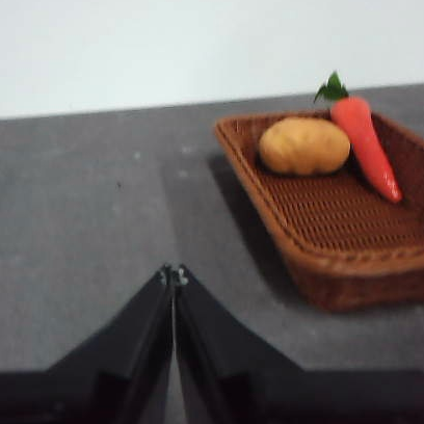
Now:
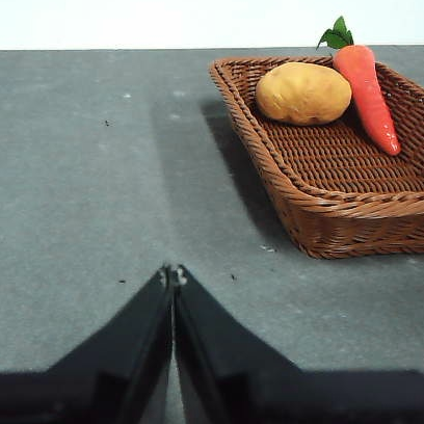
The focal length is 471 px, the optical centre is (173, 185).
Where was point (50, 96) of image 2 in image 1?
[65, 160]
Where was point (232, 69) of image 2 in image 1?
[234, 127]
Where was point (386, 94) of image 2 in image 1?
[384, 142]
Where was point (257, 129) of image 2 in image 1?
[259, 188]
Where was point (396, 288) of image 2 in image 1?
[404, 339]
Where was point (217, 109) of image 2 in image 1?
[224, 164]
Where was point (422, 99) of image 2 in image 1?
[418, 147]
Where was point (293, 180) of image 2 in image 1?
[296, 241]
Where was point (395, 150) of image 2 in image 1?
[396, 197]
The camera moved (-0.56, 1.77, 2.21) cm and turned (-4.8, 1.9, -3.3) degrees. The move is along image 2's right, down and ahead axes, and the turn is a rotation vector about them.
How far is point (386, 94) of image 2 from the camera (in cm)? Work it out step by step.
Same point in image 1: (384, 142)
Lens distortion: small
Without the rotation = (384, 142) rotated by (4.8, -1.9, 3.3) degrees = (371, 115)
Shift in y = 115 - 94 = 21 px
Pixels from centre = 115 - 185 = -70 px
Depth = (focal length * move down - pixels from centre * move ahead) / shift = (471 * 1.77 - (-70) * 2.21) / 21 = (833.67 - (-154.7)) / 21 = 988.37 / 21 = 47.1 cm
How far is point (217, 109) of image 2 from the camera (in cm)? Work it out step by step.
Same point in image 1: (224, 164)
Lens distortion: small
Without the rotation = (224, 164) rotated by (4.8, -1.9, 3.3) degrees = (211, 127)
Shift in y = 127 - 109 = 18 px
Pixels from centre = 127 - 185 = -58 px
Depth = (focal length * move down - pixels from centre * move ahead) / shift = (471 * 1.77 - (-58) * 2.21) / 18 = (833.67 - (-128.18)) / 18 = 961.85 / 18 = 53.4 cm
